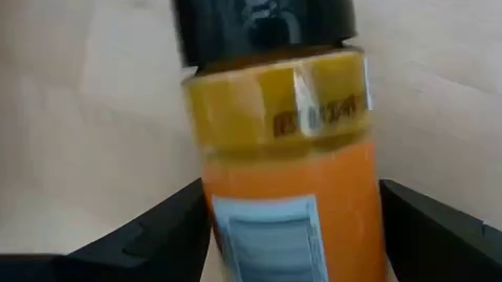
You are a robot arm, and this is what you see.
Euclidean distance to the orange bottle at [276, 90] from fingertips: 2.0 in
